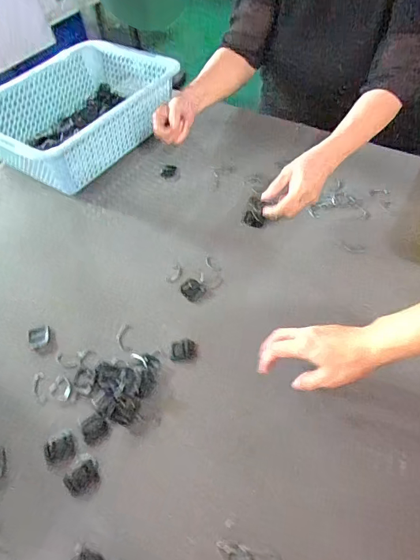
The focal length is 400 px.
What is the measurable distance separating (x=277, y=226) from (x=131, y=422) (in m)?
0.389

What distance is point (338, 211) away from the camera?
0.699 metres

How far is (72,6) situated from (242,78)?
1.756 meters

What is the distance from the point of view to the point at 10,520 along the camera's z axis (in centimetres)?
44.2

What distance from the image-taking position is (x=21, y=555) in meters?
0.419

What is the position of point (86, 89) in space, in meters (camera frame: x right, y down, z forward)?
(-0.297, -0.458, 0.957)

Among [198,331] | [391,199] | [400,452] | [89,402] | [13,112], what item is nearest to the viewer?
[400,452]

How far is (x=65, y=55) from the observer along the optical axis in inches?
37.23

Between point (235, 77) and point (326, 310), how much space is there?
67.6cm

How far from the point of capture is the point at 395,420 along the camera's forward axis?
0.475 metres

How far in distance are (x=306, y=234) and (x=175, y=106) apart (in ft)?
1.162

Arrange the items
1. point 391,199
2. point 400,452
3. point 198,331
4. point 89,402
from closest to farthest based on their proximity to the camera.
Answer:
point 400,452
point 89,402
point 198,331
point 391,199

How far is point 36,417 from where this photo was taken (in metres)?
0.513

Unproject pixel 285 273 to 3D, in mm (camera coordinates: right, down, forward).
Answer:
(115, -10, 606)

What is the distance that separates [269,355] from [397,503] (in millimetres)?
204

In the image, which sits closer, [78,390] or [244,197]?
[78,390]

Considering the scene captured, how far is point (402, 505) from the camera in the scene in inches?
16.72

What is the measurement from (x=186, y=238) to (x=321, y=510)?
44.1 centimetres

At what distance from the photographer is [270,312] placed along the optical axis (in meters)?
0.579

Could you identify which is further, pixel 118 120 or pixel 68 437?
pixel 118 120

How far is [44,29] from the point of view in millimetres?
2210

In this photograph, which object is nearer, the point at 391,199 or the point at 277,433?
the point at 277,433

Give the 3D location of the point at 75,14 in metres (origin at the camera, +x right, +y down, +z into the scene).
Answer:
(-0.747, -1.470, 2.200)
